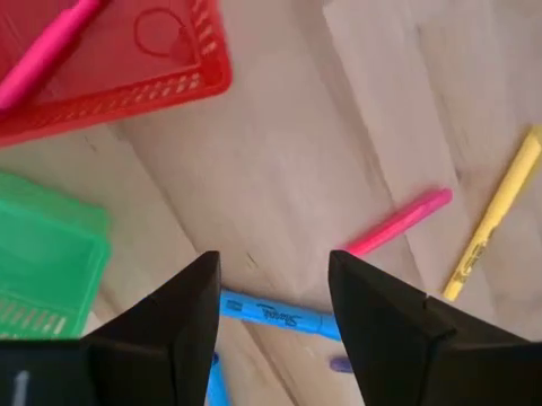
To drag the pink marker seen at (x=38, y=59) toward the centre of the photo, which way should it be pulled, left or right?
Right
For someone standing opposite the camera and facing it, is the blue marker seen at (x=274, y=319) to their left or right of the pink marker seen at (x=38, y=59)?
Left
